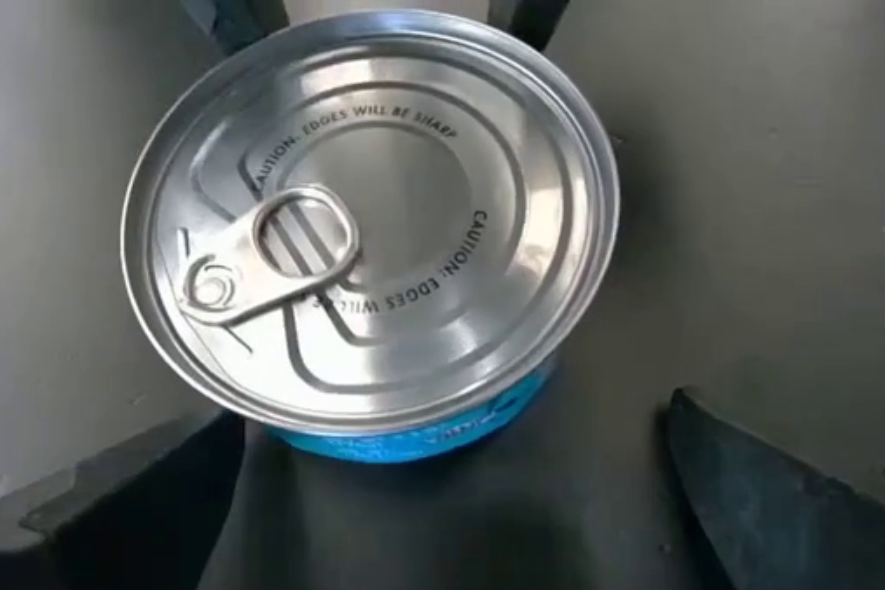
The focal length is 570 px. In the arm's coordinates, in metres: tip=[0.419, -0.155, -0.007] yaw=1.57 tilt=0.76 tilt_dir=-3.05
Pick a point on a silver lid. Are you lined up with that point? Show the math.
Silver lid: at (367, 220)
Going straight down, the gripper lands at: (460, 418)
Gap right in the picture: about -0.013 m
Gap up in the picture: about 0.025 m
Picture right, in the arm's axes = (cos(yaw), sin(yaw)) = (cos(1.57), sin(1.57)) = (0.001, 1.000)
Picture up, in the arm's axes = (-sin(yaw), cos(yaw)) = (-1.000, 0.001)
Move = gap right * picture right + gap up * picture up = -0.013 * (0.001, 1.000) + 0.025 * (-1.000, 0.001) = (-0.025, -0.013) m
Target = tip + move = (0.419, -0.155) + (-0.025, -0.013) = (0.394, -0.168) m
Length of the move = sqrt((-0.025)^2 + (-0.013)^2) = 0.028 m
Lined up (within 0.02 m)? 0.028 >= 0.02, so no
